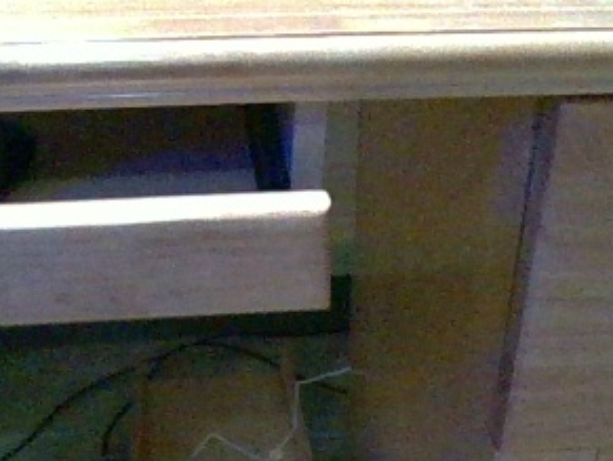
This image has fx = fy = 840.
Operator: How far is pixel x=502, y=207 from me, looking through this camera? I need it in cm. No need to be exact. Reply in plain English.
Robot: Relative to the camera, pixel x=502, y=207 sits at a depth of 44 cm.
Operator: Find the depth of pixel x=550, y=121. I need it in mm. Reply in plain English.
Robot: The distance between the lens and pixel x=550, y=121 is 376 mm.
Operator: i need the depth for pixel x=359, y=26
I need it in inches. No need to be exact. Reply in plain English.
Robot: In this image, the depth of pixel x=359, y=26 is roughly 15 in.
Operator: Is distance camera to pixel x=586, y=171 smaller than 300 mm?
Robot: Nope
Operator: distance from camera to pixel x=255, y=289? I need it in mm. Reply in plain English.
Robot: Looking through the camera, pixel x=255, y=289 is about 330 mm away.
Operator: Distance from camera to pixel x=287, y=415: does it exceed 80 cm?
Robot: Yep
